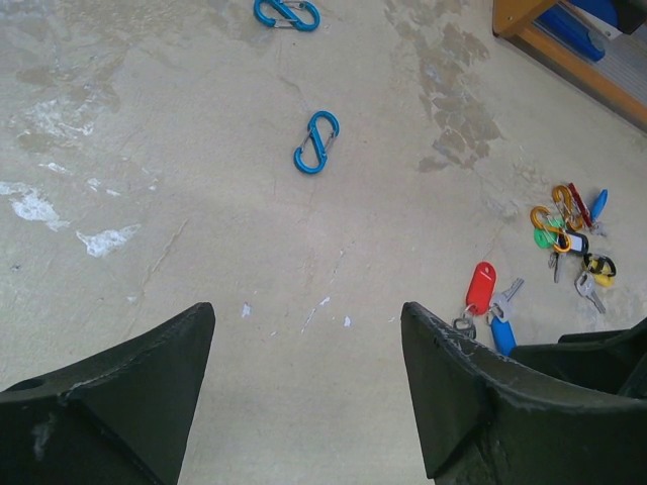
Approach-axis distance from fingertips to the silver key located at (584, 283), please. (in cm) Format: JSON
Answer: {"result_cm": 15.6}
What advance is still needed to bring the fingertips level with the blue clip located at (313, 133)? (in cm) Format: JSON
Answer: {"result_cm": 16.5}
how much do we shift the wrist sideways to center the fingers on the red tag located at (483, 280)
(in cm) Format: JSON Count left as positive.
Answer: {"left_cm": -14.0}
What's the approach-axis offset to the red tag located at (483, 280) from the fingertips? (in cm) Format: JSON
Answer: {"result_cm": 12.0}
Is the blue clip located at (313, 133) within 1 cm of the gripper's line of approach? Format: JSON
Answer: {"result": false}
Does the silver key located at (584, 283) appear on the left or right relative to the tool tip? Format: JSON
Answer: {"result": "right"}
